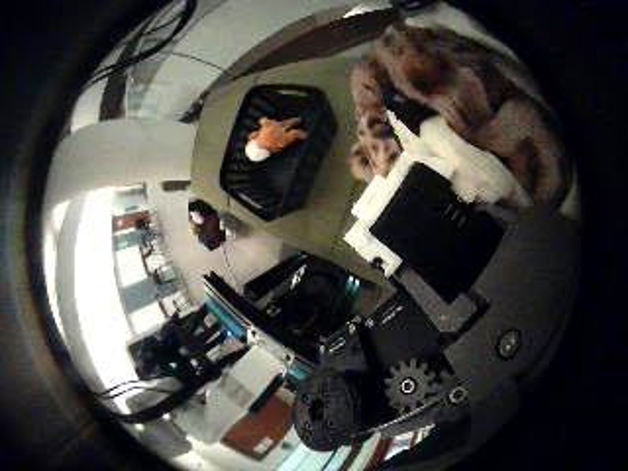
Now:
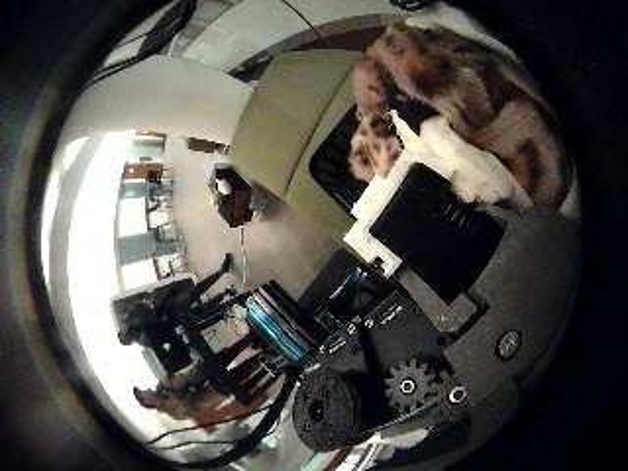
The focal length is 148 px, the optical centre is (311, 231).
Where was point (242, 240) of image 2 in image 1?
[226, 261]
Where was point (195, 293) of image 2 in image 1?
[197, 318]
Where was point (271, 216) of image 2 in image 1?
[243, 233]
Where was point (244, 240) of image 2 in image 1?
[228, 260]
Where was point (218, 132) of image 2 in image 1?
[180, 172]
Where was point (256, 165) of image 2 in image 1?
[207, 192]
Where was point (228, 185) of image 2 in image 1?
[200, 214]
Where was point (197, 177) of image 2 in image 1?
[179, 216]
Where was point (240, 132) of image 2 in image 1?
[193, 168]
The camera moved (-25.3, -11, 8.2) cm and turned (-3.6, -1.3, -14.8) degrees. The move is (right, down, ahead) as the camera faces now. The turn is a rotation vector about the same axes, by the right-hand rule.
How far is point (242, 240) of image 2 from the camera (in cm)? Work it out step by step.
Match in image 1: (226, 261)
Lens distortion: too large to triangulate
Depth by eye ≈ 163.4 cm
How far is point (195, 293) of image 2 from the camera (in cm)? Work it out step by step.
Match in image 1: (197, 318)
Lens distortion: too large to triangulate
Depth by eye ≈ 136.0 cm
